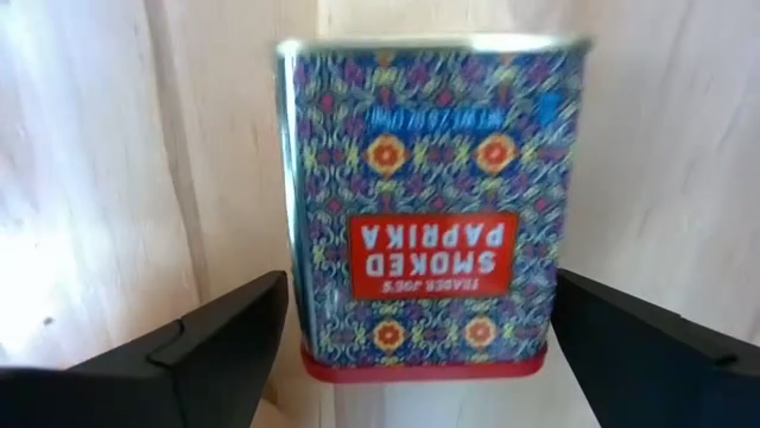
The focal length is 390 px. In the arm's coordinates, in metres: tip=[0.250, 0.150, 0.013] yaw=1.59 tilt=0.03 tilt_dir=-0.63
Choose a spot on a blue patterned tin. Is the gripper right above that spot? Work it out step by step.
Blue patterned tin: pixel (429, 203)
Where the gripper would land: (418, 284)
Offset right in the picture ≈ 0.000 m
Offset up in the picture ≈ 0.032 m
Picture right, in the arm's axes = (cos(yaw), sin(yaw)) = (cos(1.59), sin(1.59)) = (-0.019, 1.000)
Picture up, in the arm's axes = (-sin(yaw), cos(yaw)) = (-1.000, -0.019)
Move = offset right * picture right + offset up * picture up = 0.000 * (-0.019, 1.000) + 0.032 * (-1.000, -0.019) = (-0.032, -0.001) m
New position = tip + move = (0.250, 0.150) + (-0.032, -0.001) = (0.218, 0.149) m
Length of the move = sqrt((-0.032)^2 + (-0.001)^2) = 0.032 m
Lined up (within 0.02 m)? 0.032 >= 0.02, so no
